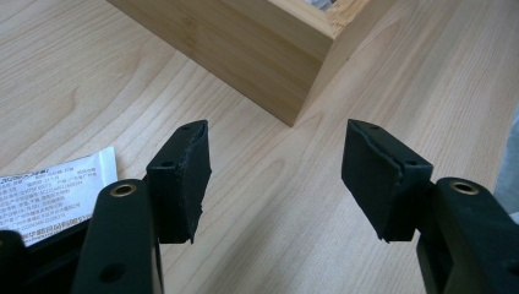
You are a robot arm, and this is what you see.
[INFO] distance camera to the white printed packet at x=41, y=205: 131 mm
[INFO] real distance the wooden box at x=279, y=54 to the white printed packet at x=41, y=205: 142 mm
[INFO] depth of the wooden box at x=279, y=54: 139 mm
